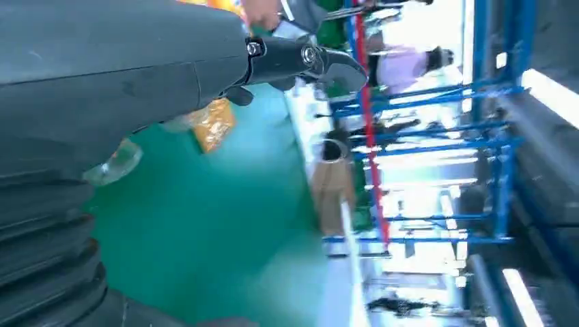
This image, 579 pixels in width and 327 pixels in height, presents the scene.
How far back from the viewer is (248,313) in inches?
21.63

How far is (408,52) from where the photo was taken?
217.7 cm
